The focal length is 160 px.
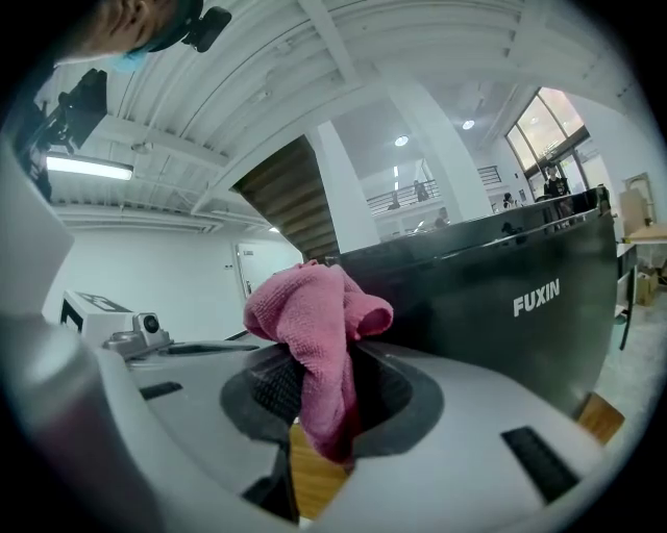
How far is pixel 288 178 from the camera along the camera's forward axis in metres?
2.016

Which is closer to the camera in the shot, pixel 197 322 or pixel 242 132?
pixel 242 132

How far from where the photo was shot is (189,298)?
6.950ft

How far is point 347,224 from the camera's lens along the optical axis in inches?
52.18

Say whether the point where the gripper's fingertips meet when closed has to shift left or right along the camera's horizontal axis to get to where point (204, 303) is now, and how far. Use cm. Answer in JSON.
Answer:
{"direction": "left", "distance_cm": 228.2}

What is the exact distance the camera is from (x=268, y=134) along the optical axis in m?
1.265

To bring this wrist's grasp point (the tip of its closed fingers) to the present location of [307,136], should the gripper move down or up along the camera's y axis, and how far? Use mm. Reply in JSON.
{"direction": "up", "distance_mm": 1565}

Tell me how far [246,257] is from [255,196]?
5.720ft

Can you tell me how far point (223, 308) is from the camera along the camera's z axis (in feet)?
8.812

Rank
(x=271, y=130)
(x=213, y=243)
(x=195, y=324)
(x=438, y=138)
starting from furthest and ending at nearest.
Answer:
(x=213, y=243) > (x=195, y=324) > (x=271, y=130) > (x=438, y=138)

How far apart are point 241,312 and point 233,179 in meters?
2.598

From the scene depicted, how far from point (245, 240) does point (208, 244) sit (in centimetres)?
92.7

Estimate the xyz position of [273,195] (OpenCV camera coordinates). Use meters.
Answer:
(-0.879, -1.042, 2.222)

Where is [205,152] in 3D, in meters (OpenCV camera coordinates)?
(-1.431, -1.268, 1.288)

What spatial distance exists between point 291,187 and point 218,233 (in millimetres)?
1994

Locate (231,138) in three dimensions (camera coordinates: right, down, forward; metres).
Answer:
(-1.129, -1.417, 1.336)

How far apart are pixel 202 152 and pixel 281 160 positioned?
957mm

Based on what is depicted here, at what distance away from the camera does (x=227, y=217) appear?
8.207 ft

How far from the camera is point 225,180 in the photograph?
1669mm

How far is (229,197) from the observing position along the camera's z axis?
2.057m

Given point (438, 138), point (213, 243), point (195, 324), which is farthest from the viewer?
point (213, 243)

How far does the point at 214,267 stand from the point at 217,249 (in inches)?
15.06

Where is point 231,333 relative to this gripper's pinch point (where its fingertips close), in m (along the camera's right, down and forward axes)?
(-1.976, 1.359, 2.589)

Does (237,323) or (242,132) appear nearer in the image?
(242,132)

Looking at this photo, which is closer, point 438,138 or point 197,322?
point 438,138

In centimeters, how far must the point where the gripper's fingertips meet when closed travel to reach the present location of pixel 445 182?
117.7

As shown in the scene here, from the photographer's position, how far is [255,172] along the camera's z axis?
5.972ft
